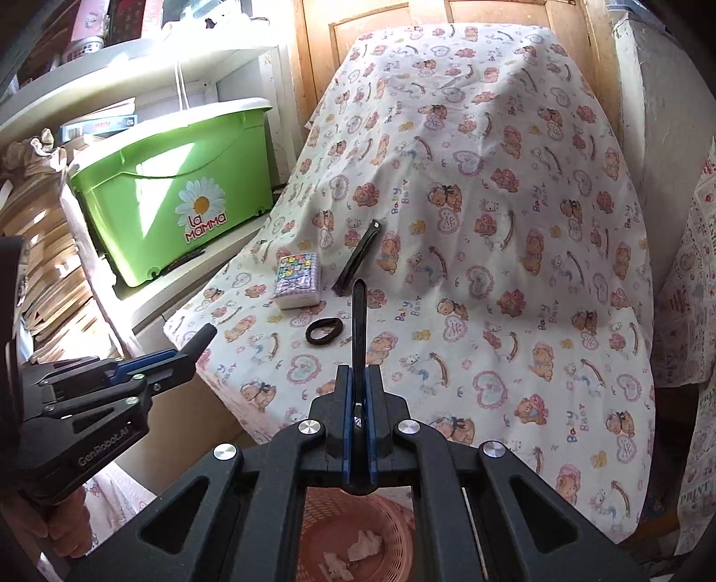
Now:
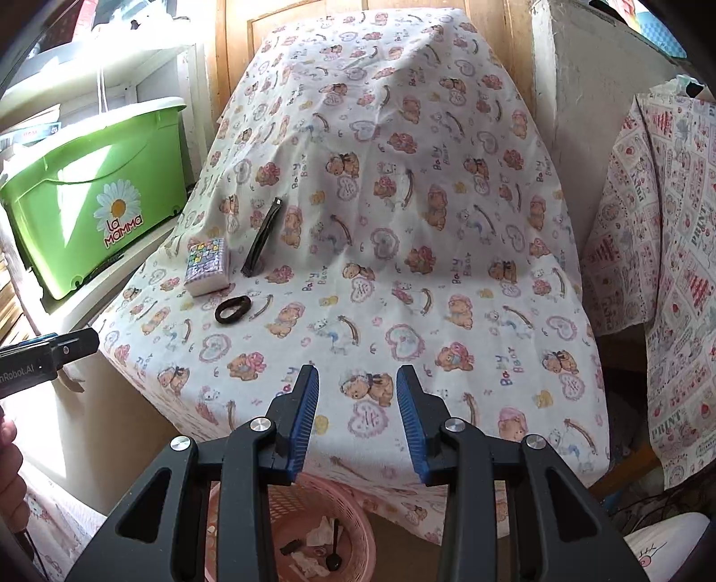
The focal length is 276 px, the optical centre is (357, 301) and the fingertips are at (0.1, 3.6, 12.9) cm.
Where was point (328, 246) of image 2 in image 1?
[424, 277]
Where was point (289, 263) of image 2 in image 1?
[383, 288]
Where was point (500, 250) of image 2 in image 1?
[585, 300]
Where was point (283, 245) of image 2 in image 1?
[379, 269]
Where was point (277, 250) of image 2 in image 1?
[371, 273]
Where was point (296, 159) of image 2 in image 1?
[397, 184]
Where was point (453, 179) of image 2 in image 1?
[550, 222]
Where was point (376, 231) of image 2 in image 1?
[472, 268]
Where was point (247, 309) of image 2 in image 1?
[338, 332]
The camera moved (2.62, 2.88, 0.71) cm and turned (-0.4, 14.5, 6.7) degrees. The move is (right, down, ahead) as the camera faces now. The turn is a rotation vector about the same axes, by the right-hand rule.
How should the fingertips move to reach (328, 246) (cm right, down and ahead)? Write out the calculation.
Same point in image 1: (424, 277)
Lens distortion: small
Corrected for the turn = (424, 277) rotated by (0.4, -14.5, -6.7) degrees = (350, 272)
Disparity in y = 272 - 246 = 26 px
Pixels from centre = 272 - 301 = -29 px
Depth = (focal length * move down - pixels from centre * move ahead) / disparity = (276 * 2.88 - (-29) * 0.71) / 26 = (794.88 - (-20.59)) / 26 = 815.47 / 26 = 31.4 cm
Right of the camera ≈ -3.4 cm
Down from the camera ≈ -6.4 cm
Offset = (right, down, depth) - fingertips = (-3.4, -6.4, 31.4) - (0.1, 3.6, 12.9) = (-3.5, -10.0, 18.5) cm
Would the fingertips close on that exact spot? no
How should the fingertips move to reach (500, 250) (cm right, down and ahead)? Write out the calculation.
Same point in image 1: (585, 300)
Lens distortion: large, but it mostly cancels out here
Corrected for the turn = (585, 300) rotated by (0.4, -14.5, -6.7) degrees = (485, 279)
Disparity in y = 279 - 250 = 29 px
Pixels from centre = 279 - 301 = -22 px
Depth = (focal length * move down - pixels from centre * move ahead) / disparity = (276 * 2.88 - (-22) * 0.71) / 29 = (794.88 - (-15.62)) / 29 = 810.5 / 29 = 27.9 cm
Right of the camera ≈ 16.1 cm
Down from the camera ≈ -5.9 cm
Offset = (right, down, depth) - fingertips = (16.1, -5.9, 27.9) - (0.1, 3.6, 12.9) = (16.0, -9.5, 15.0) cm
Would the fingertips close on that exact spot? no
